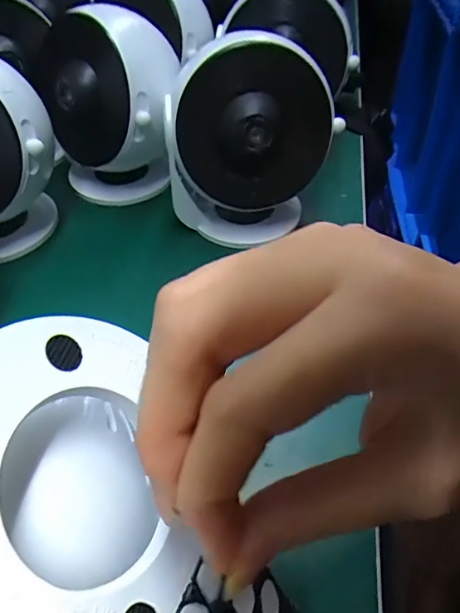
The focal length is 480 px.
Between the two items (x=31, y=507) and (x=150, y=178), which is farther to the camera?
(x=150, y=178)

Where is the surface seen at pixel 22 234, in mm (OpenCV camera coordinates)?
(-151, -52, 347)

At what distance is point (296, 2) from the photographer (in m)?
0.37

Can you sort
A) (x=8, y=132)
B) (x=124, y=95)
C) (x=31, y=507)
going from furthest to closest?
1. (x=124, y=95)
2. (x=8, y=132)
3. (x=31, y=507)

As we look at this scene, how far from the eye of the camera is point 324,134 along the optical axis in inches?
11.90

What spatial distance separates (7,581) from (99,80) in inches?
12.09

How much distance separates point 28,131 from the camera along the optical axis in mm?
284

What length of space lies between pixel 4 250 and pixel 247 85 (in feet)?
0.67

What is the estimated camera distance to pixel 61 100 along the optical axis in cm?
33.1

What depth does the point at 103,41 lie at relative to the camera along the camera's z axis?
305mm

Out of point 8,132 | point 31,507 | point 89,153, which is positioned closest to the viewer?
point 31,507

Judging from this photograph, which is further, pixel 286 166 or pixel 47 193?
pixel 47 193

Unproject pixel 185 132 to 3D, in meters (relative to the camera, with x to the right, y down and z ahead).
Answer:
(-0.027, -0.106, 0.290)

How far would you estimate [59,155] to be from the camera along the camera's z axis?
1.233ft

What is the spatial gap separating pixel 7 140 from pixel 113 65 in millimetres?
84

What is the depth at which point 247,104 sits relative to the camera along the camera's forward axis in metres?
0.28

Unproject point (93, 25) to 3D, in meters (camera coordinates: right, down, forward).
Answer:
(-0.088, -0.181, 0.307)

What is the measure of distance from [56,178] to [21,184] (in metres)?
0.09

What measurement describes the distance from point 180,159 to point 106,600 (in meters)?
0.25

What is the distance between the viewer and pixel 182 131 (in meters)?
0.29

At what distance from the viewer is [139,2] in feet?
1.29

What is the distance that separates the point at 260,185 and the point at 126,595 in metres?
0.25
